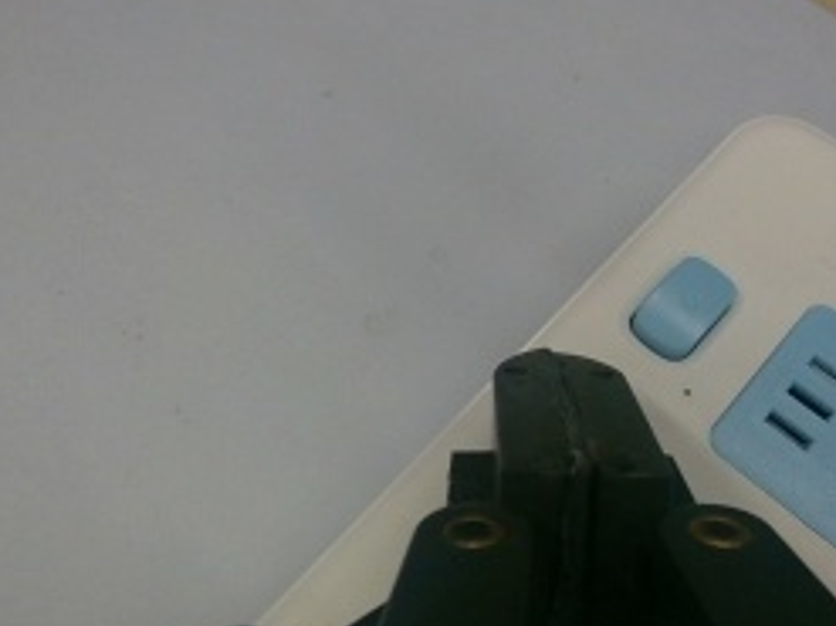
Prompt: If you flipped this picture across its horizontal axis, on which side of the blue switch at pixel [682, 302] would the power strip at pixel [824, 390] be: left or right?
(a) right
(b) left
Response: a

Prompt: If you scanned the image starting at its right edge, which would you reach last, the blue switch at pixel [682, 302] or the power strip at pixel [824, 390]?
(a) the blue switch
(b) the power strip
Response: a

